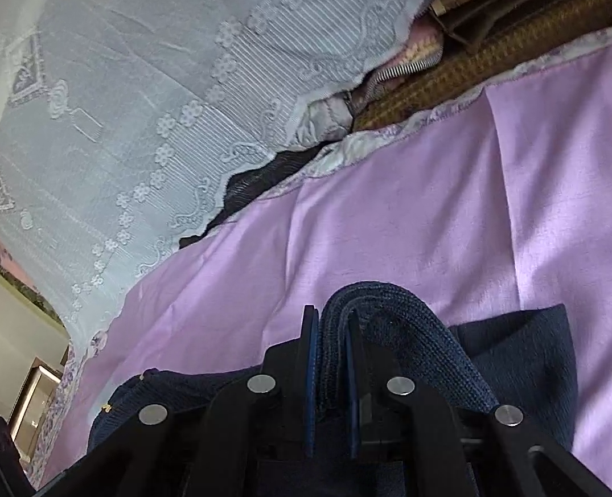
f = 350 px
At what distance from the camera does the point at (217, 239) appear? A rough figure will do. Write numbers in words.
Fifty-four centimetres

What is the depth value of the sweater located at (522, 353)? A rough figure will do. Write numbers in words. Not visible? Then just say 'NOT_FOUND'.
Fifteen centimetres

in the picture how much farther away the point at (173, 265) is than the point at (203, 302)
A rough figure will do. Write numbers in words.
Fourteen centimetres

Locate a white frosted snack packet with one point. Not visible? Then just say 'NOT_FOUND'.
NOT_FOUND

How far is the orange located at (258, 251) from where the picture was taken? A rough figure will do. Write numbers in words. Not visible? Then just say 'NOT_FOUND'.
NOT_FOUND

